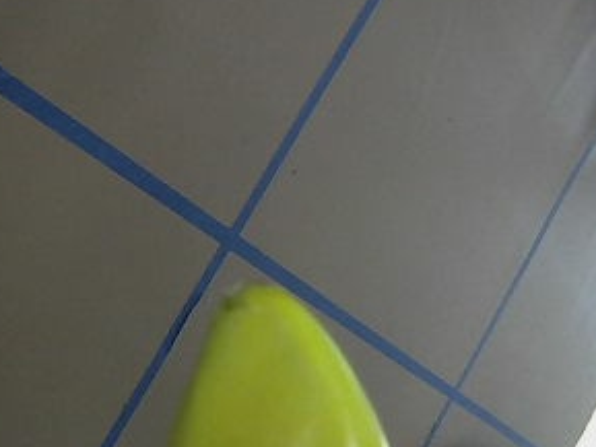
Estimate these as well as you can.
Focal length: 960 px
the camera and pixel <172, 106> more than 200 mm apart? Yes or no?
Yes.

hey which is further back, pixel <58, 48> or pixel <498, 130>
pixel <498, 130>

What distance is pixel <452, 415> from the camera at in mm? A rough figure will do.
907

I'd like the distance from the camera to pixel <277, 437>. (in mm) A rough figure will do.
254

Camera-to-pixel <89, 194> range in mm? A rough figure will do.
471

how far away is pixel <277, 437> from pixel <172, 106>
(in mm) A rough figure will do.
271

